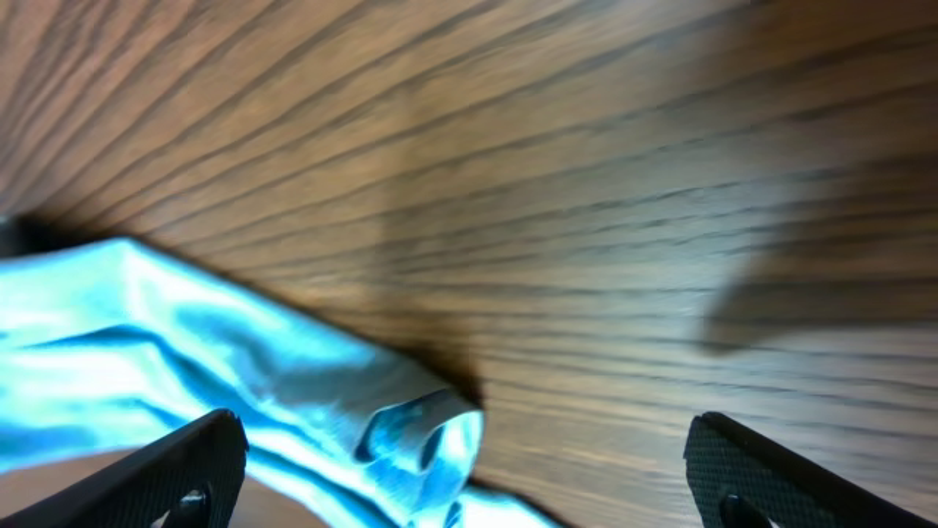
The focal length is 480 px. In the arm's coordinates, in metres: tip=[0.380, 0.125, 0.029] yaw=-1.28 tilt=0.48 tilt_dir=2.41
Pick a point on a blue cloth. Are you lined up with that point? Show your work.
Blue cloth: pixel (144, 343)
Going straight down, the gripper lands at: (524, 316)
Error right in the image: about -0.160 m
Error up in the image: about -0.068 m
Image right, in the arm's axes = (cos(yaw), sin(yaw)) = (cos(-1.28), sin(-1.28)) = (0.287, -0.958)
Image up, in the arm's axes = (-sin(yaw), cos(yaw)) = (0.958, 0.287)
Move = error right * image right + error up * image up = -0.160 * (0.287, -0.958) + (-0.068) * (0.958, 0.287) = (-0.111, 0.134) m
New position = tip + move = (0.380, 0.125) + (-0.111, 0.134) = (0.269, 0.259) m
Distance to move = sqrt((-0.111)^2 + 0.134^2) = 0.174 m
Lined up (within 0.02 m)? 0.174 >= 0.02, so no
